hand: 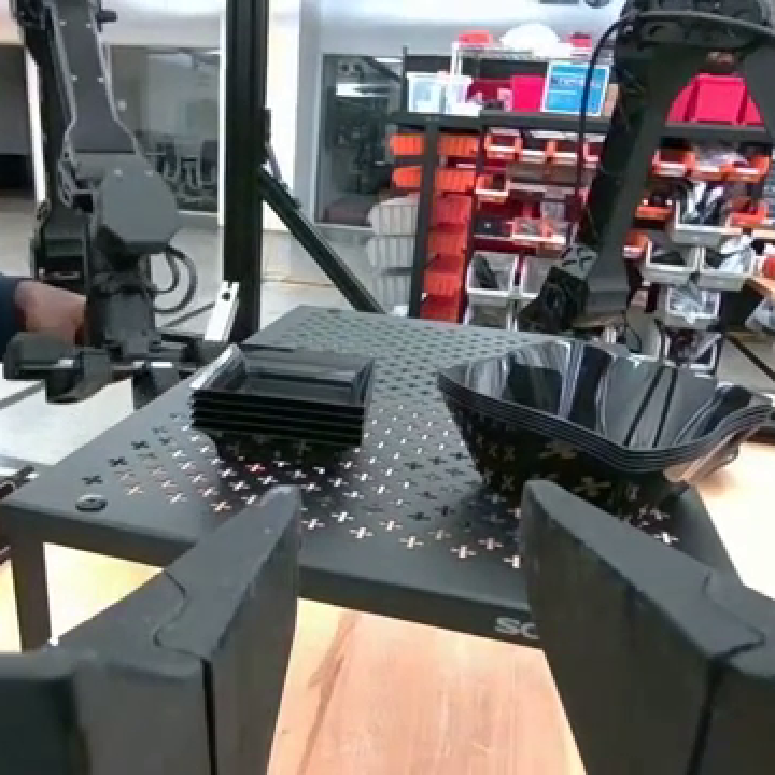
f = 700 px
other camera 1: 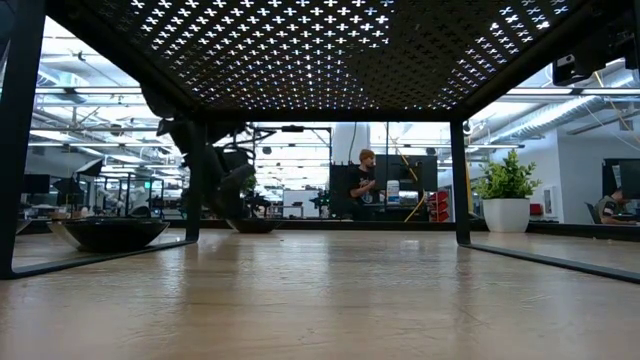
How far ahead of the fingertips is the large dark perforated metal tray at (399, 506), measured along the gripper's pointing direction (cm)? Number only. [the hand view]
11.3
